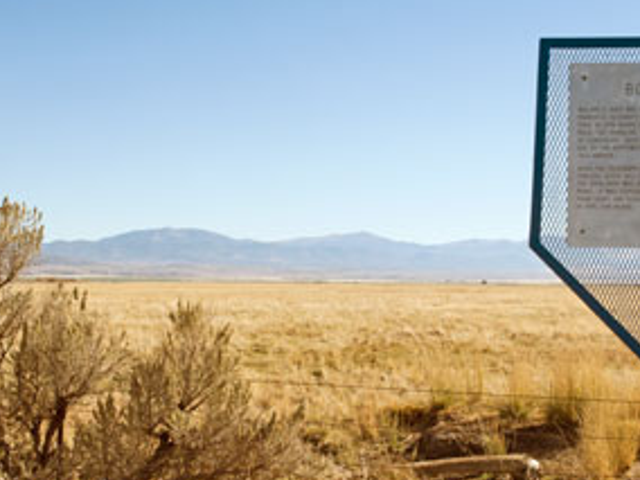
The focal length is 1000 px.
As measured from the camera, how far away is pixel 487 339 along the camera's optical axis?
28.2 m

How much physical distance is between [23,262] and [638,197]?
559 centimetres

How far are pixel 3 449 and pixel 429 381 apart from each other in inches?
327

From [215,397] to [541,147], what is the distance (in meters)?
3.63

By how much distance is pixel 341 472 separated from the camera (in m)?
11.1

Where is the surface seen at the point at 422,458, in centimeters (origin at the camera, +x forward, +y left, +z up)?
(1198, -126, -267)

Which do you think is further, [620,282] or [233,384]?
[233,384]

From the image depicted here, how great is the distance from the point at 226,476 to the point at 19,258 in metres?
2.79

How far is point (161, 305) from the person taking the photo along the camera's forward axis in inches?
1989

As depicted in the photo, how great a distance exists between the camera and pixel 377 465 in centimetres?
1147

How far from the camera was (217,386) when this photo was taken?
28.7ft

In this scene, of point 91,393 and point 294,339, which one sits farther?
point 294,339

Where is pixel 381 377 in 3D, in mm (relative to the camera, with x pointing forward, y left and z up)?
(17557, -1105, -2449)

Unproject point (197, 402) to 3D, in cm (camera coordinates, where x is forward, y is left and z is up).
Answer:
(885, 110, -145)

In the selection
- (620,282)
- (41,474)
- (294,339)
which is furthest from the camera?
(294,339)

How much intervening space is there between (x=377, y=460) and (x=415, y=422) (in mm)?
1890

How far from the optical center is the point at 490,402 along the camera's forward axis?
1371 cm

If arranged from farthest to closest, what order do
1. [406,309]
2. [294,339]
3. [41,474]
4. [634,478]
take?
[406,309]
[294,339]
[634,478]
[41,474]

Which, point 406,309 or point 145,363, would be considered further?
point 406,309

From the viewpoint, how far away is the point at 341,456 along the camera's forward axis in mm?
11841

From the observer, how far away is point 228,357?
9.27 meters

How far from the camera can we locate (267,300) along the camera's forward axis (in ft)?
202

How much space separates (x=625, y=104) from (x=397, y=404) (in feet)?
26.4
